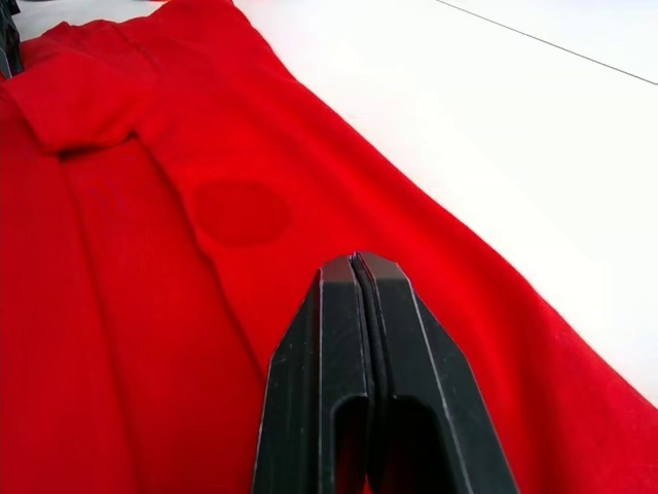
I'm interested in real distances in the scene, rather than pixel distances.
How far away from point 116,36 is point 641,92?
1.149 ft

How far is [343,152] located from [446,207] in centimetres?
5.1

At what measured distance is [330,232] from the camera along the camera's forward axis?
145 millimetres

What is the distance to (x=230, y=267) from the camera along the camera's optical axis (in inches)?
5.23

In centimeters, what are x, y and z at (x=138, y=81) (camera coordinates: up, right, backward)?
(8.8, -10.4, -21.7)

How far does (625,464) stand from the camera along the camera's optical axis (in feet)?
0.292

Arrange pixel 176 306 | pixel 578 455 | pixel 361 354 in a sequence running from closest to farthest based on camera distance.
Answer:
pixel 361 354
pixel 578 455
pixel 176 306

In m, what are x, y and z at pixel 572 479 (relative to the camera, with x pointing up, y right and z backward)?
(-0.052, 0.053, -0.087)

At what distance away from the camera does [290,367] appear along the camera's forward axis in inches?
2.39

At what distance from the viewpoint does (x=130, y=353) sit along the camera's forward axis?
0.118m

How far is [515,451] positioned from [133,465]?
9.1 cm

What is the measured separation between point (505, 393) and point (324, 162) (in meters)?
0.113

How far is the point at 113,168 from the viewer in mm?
181

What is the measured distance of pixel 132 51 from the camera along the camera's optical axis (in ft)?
0.853

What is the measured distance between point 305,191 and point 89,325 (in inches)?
3.47

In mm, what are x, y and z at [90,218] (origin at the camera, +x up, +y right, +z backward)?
(10, -94, -157)

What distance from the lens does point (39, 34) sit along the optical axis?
1.042ft

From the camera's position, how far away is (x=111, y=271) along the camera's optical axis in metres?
0.138

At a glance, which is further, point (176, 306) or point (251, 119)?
point (251, 119)

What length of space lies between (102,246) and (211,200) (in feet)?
0.140

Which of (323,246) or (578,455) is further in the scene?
(323,246)

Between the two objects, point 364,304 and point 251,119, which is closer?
point 364,304

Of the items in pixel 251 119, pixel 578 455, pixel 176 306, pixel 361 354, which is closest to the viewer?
pixel 361 354
